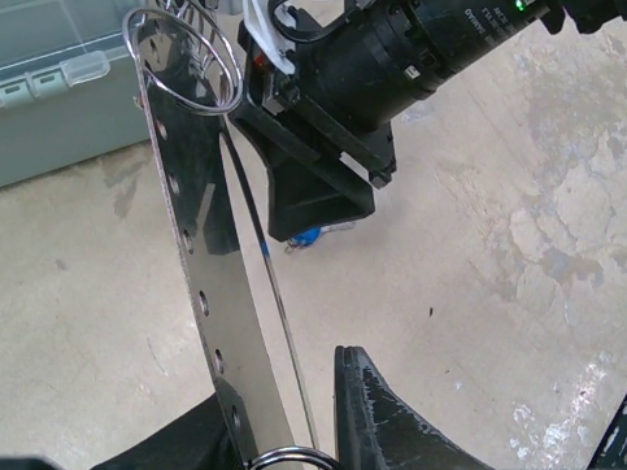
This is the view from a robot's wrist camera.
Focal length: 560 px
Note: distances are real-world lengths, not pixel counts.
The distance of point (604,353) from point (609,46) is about twenty-nine centimetres.
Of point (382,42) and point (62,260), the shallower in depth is point (382,42).
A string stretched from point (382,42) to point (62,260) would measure twenty-eight centimetres.
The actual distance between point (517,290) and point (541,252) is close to four centimetres.
